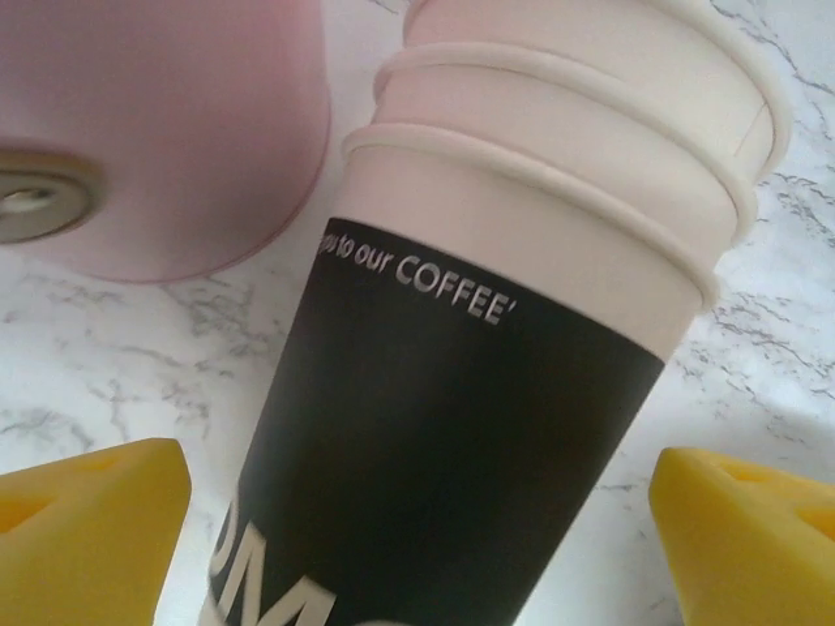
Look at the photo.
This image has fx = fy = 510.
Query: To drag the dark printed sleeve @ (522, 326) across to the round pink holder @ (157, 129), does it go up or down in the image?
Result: up
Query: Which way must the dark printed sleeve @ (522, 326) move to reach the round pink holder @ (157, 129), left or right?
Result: left
